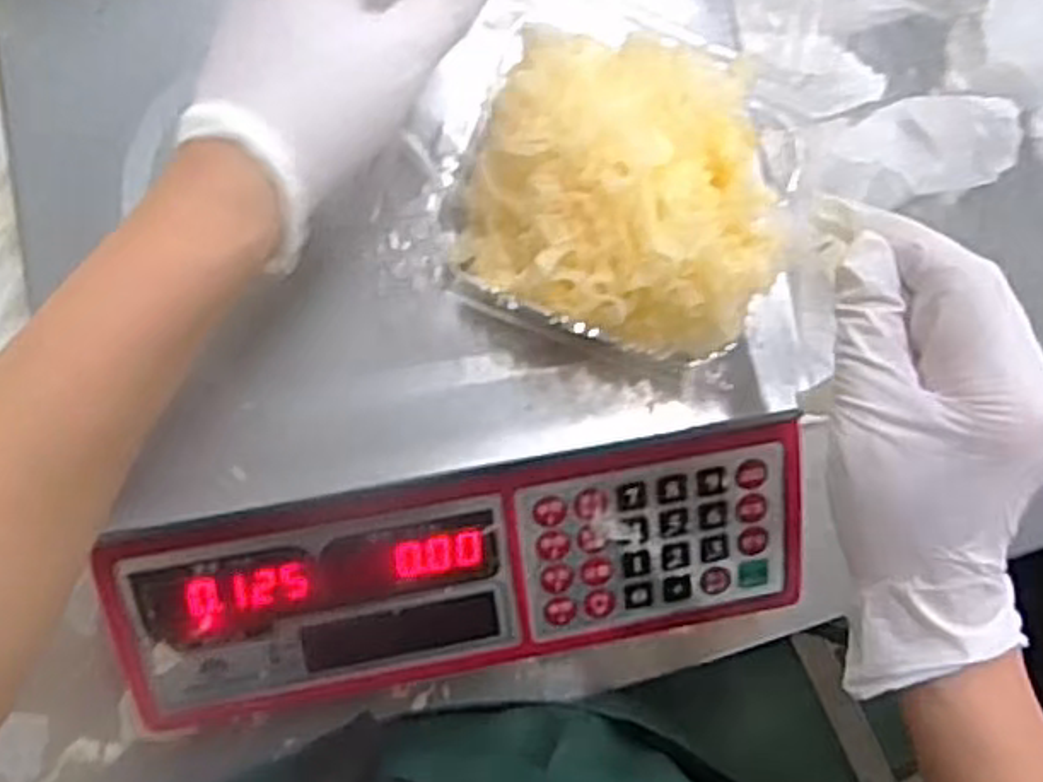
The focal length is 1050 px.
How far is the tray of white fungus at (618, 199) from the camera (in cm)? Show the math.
Edges: (454, 219), (784, 221)
Actual size: about 12.1 cm
Size in pixels = sqrt((784 - 454)^2 + (221 - 219)^2) = 330 px
Depth = focal length * actual size / size in pixels = 1050 * 12.1 / 330 = 38.5 cm
